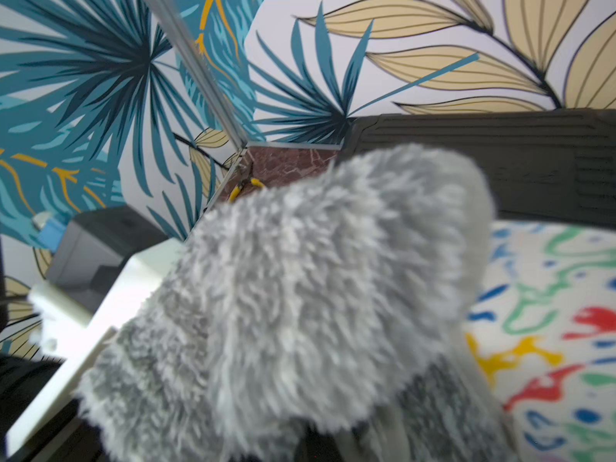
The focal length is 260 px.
Guess how far point (414, 392) is from the lens.
~3.1in
What's the camera's distance to point (563, 48)?
~13.9in
So how far is point (563, 48) from point (243, 162)?
~22.3in
Find the distance between point (123, 70) and the camera.
~17.3in
